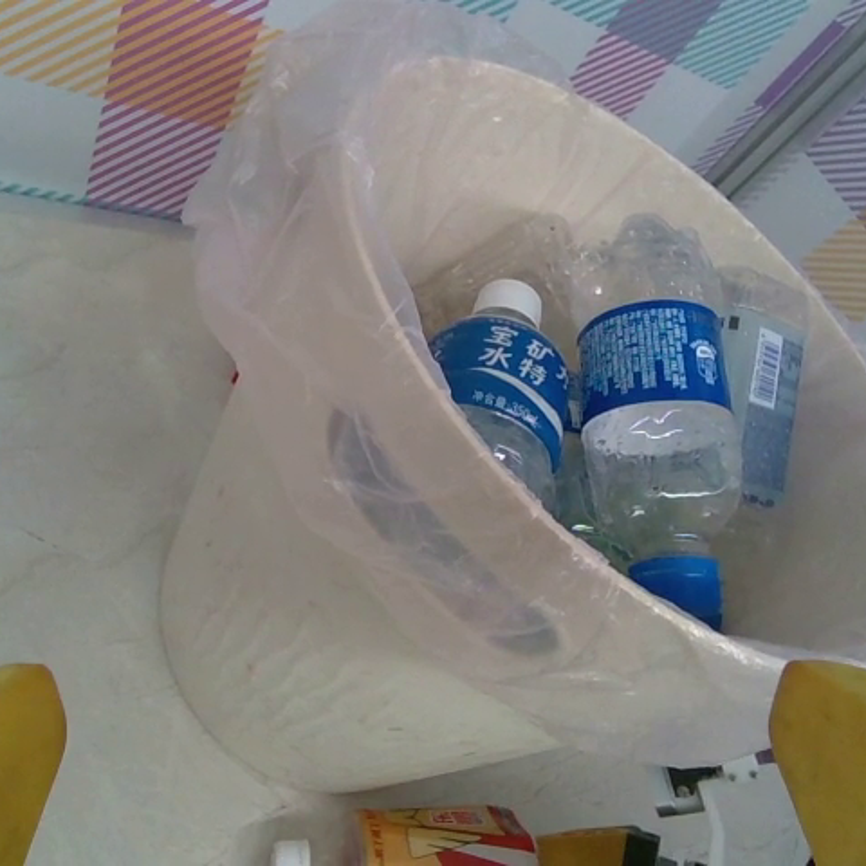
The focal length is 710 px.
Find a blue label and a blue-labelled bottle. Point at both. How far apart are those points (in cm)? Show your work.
Blue label: pixel (650, 350), depth ~ 25.8 cm
Blue-labelled bottle: pixel (659, 433), depth ~ 25.2 cm
Difference across the image ~ 3.0 cm
Depth difference = 25.8 - 25.2 = 0.6 cm
Straight-line distance = sqrt(difference across the image**2 + depth difference**2) = sqrt(3.0**2 + 0.6**2) = 3.1 cm
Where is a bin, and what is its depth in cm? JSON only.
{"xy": [341, 663], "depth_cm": 24.9}
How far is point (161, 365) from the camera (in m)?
0.496
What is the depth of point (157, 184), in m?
0.569
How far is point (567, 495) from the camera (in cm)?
27.8
